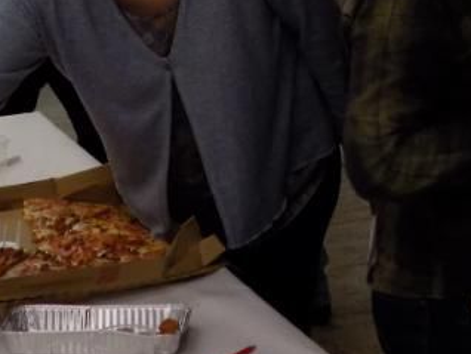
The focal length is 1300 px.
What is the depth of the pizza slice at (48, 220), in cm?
190.7
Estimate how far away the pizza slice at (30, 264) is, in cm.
172.2
